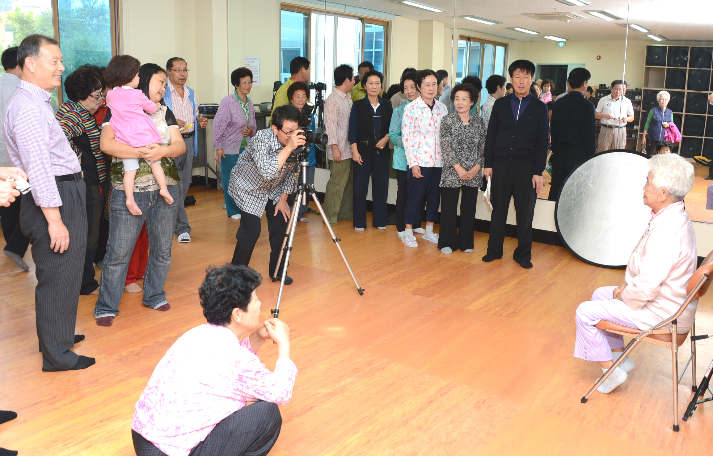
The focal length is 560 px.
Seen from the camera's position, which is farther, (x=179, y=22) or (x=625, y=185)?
(x=179, y=22)

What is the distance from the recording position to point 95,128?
3.51 metres

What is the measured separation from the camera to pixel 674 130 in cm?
471

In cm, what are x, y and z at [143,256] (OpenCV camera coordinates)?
(-156, 21, 409)

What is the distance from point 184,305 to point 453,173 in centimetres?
253

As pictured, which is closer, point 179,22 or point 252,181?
point 252,181

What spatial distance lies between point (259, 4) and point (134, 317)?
16.2 feet

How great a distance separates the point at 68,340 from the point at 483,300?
257 cm

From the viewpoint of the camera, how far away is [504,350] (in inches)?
123

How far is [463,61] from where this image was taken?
19.1 feet

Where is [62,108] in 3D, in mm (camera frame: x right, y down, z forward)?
(-1780, -722, 3387)

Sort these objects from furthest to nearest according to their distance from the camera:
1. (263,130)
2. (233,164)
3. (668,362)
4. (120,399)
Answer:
(233,164) > (263,130) > (668,362) > (120,399)

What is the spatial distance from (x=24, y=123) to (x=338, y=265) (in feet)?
8.65

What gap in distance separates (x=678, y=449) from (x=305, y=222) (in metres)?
4.29

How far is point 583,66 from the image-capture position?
4977 millimetres

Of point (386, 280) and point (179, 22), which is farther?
point (179, 22)

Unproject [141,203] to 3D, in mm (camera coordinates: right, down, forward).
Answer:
(-1263, -146, 3285)

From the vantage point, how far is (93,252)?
12.7 ft

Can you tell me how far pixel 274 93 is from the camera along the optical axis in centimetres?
727

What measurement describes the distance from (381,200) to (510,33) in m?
2.11

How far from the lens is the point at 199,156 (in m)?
7.65

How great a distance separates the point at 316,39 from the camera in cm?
691

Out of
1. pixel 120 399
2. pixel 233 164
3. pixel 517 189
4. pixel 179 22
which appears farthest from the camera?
pixel 179 22
